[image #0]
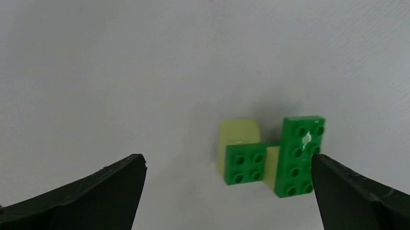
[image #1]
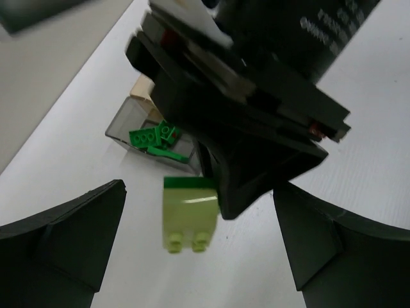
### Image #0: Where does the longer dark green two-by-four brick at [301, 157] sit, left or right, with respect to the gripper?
That's right.

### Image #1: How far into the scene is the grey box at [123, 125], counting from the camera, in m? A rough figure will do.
Depth: 0.43 m.

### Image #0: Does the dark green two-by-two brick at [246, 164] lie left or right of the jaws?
It's right for the dark green two-by-two brick at [246, 164].

